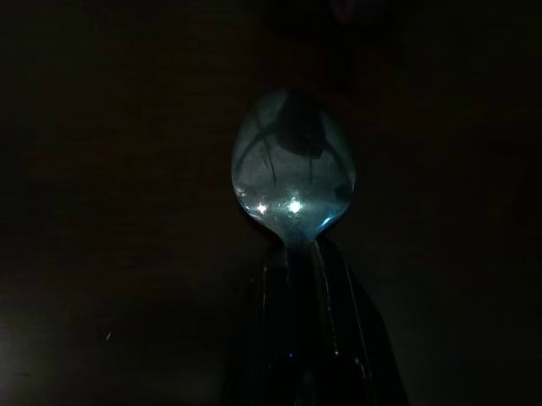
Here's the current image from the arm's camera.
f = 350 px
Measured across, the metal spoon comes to 3.7 centimetres.
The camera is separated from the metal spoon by 9.9 centimetres.
